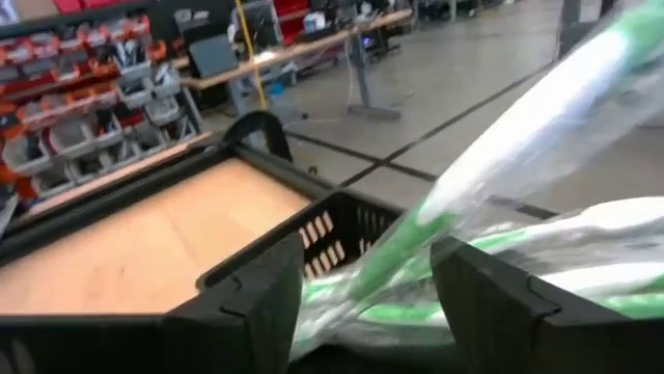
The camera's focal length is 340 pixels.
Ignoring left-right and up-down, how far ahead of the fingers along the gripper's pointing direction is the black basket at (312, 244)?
Still 9.7 cm.

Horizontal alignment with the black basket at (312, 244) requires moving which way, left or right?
Left!

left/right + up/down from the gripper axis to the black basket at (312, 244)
Move 2.5 cm to the left and 5.5 cm down.

